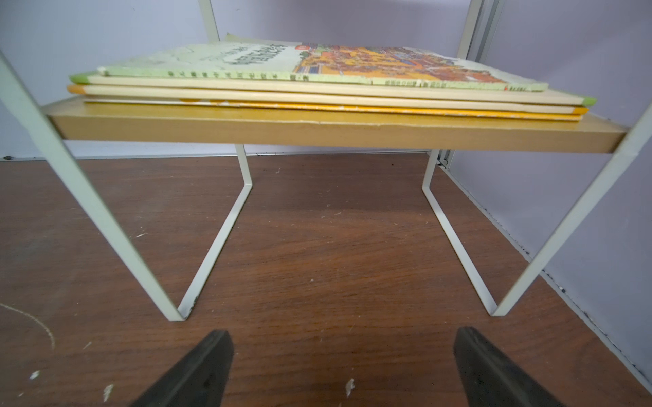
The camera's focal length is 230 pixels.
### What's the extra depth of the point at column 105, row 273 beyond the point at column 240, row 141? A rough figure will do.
Approx. 12 centimeters.

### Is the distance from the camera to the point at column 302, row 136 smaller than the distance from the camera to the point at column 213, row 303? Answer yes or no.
Yes.

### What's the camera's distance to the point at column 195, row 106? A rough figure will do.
Approx. 12 centimeters.

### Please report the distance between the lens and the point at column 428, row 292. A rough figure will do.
Approx. 24 centimeters.

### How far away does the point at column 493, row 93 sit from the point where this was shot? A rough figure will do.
Approx. 12 centimeters.

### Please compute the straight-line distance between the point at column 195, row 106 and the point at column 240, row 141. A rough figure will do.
Approx. 3 centimeters.

